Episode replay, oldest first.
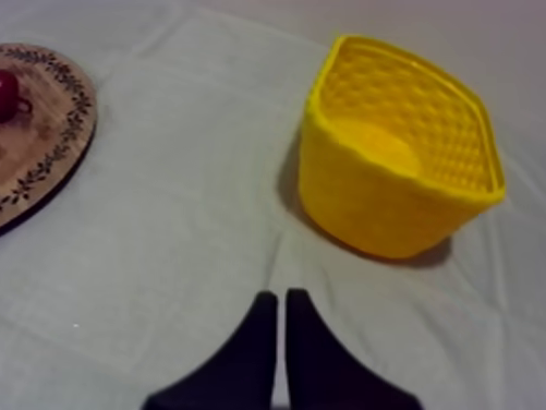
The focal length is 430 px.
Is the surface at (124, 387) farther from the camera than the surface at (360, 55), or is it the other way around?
The more distant is the surface at (360, 55).
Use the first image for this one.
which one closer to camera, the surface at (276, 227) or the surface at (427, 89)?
The surface at (276, 227), I think.
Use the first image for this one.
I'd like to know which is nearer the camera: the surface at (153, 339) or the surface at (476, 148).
That's the surface at (153, 339).
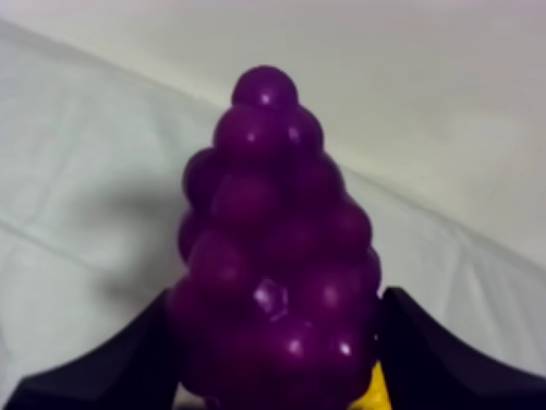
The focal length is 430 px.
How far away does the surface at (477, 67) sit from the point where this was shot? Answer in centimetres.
About 30.4 centimetres.
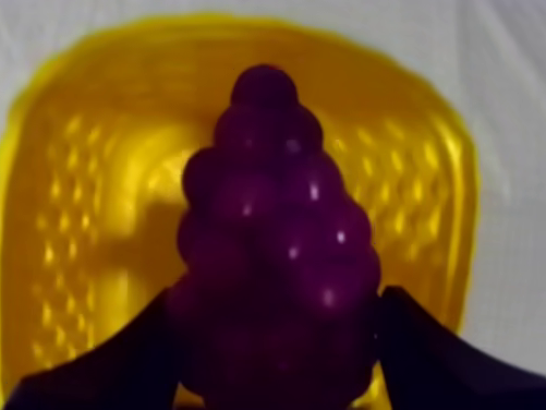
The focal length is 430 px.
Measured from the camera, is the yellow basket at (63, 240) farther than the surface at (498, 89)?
Nope.
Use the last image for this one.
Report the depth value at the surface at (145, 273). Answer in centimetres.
The camera is 22.4 centimetres from the surface at (145, 273).
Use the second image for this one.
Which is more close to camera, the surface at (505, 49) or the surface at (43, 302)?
The surface at (505, 49), I think.
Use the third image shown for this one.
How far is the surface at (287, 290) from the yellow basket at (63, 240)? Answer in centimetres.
I'd say 10.7 centimetres.
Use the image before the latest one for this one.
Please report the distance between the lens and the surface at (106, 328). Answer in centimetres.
Depth: 34.9 centimetres.
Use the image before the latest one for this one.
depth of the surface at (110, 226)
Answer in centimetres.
I'd estimate 37.3 centimetres.
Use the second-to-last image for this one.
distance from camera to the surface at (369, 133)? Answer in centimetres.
Around 40.8 centimetres.
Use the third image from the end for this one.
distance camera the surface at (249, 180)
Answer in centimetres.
38.8 centimetres.
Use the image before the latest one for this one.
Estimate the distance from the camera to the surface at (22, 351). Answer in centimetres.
The surface at (22, 351) sits about 32.1 centimetres away.
